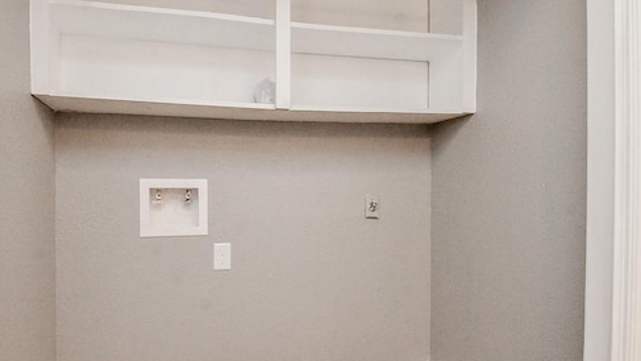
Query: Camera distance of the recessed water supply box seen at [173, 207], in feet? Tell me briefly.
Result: About 6.1 ft.
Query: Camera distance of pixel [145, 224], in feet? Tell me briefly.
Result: About 6.0 ft.
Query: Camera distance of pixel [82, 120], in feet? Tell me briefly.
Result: About 5.8 ft.
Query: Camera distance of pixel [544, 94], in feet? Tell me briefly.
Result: About 5.2 ft.
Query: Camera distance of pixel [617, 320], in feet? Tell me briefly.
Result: About 3.9 ft.
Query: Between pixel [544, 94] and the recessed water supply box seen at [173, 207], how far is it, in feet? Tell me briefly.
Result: Roughly 4.6 ft.
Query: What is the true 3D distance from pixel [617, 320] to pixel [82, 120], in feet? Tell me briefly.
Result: Straight line: 5.9 ft.
